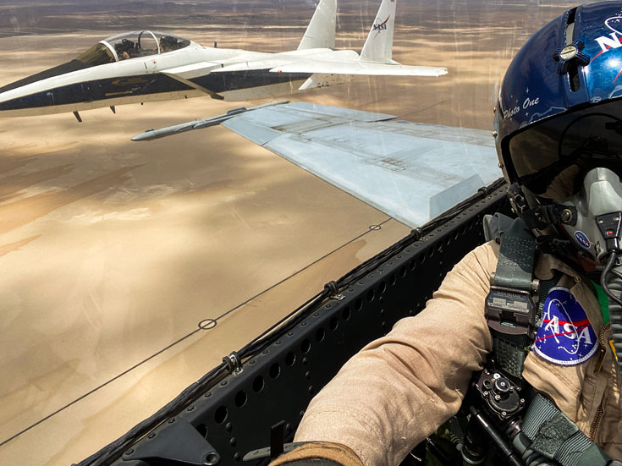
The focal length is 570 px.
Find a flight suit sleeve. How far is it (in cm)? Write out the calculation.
Pixel: (409, 374)
Edge pixels: (344, 445), (497, 245)
Apparent size = sqrt((497 - 344)^2 + (445 - 245)^2) = 252 px
True size: about 28.1 cm
Distance = focal length * true size / apparent size = 570 * 28.1 / 252 = 63.6 cm
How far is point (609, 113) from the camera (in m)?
0.631
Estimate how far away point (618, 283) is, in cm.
56.7
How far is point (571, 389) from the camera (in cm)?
66.7
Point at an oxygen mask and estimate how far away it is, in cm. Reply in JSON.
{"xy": [619, 218], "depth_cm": 59.8}
